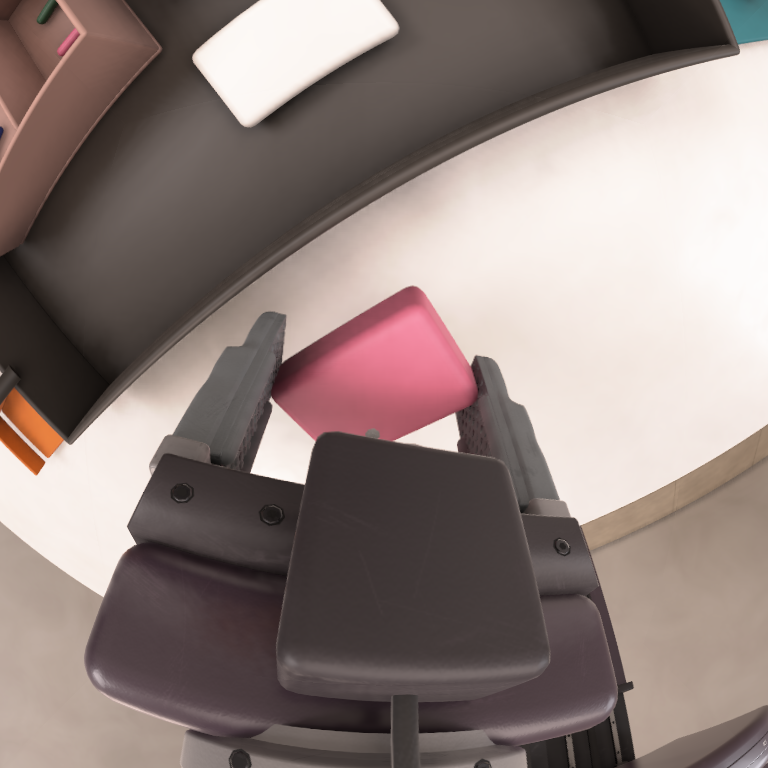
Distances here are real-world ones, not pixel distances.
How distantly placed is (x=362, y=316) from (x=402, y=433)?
1.88 inches

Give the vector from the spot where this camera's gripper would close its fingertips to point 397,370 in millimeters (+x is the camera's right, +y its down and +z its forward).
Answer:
(8, 4, -27)

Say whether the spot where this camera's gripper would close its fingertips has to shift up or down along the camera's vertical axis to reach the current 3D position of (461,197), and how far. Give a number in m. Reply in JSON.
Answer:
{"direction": "up", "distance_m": 0.081}

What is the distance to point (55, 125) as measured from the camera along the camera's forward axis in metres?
0.099

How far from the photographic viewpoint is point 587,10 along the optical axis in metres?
0.099

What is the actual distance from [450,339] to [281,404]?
0.220 ft

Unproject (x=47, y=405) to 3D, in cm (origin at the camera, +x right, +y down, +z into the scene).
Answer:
(-21.3, 1.4, 17.7)

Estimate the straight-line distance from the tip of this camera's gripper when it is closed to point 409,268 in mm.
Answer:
62

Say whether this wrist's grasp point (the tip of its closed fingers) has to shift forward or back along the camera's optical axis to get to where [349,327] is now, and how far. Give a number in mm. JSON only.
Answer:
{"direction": "back", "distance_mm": 22}

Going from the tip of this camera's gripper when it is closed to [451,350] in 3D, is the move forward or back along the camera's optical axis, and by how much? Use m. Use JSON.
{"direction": "back", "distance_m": 0.028}

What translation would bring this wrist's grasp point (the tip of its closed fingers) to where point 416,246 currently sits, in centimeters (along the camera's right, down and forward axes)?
(2.0, -6.0, 2.5)

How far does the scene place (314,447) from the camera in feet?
0.178

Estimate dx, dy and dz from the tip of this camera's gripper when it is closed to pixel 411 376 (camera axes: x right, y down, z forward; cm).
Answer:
(1.3, 0.6, -2.6)

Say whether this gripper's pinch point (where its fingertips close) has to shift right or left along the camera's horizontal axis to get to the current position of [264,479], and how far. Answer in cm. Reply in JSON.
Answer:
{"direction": "left", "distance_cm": 2.0}

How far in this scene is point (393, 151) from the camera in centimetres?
15.1

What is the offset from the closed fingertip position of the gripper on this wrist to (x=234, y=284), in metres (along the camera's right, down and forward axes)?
(-0.051, -0.027, -0.030)

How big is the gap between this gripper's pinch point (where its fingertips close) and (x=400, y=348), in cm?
3.4

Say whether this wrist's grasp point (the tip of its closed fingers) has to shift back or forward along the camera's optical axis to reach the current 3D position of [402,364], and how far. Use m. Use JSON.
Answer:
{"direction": "back", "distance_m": 0.029}

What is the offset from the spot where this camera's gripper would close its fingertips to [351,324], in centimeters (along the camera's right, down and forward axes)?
(-0.8, -1.2, -2.1)

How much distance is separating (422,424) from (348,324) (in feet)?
0.154
